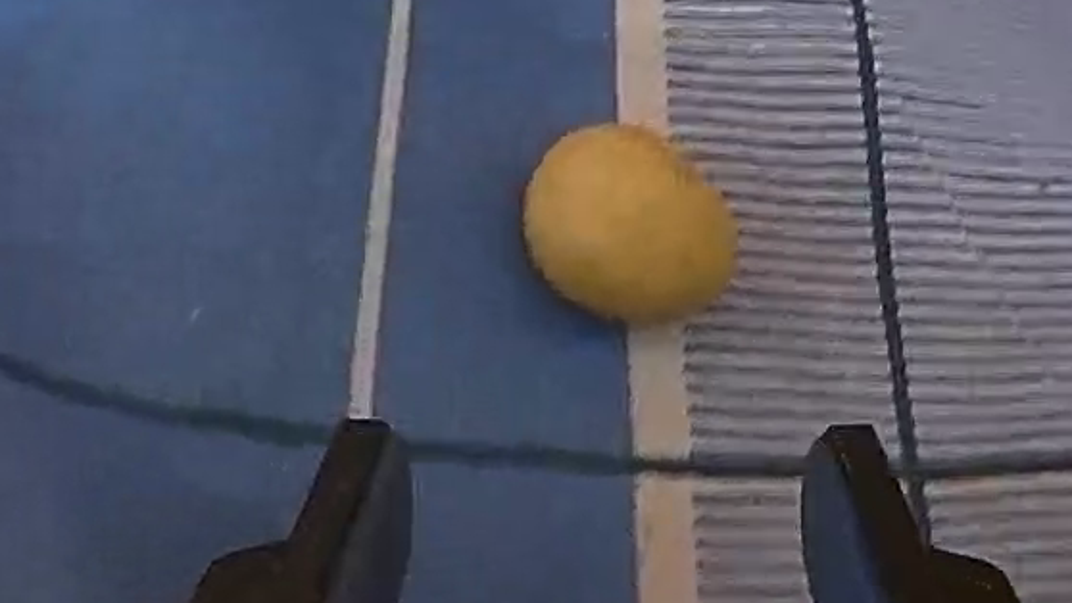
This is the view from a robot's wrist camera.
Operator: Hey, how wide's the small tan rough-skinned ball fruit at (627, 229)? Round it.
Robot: 3 cm
